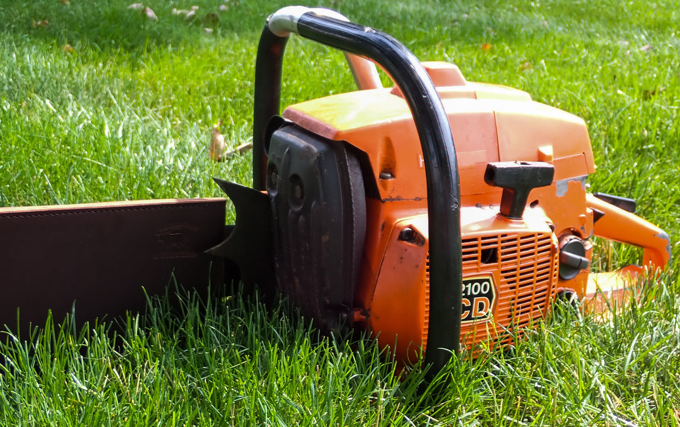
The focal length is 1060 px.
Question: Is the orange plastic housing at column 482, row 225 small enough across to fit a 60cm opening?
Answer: yes

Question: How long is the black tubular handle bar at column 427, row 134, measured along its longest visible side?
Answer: Around 30.1cm, longest side.

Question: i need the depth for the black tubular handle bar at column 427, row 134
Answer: Looks like 82.3cm.

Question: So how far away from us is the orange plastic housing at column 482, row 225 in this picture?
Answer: 90.6cm from the camera.

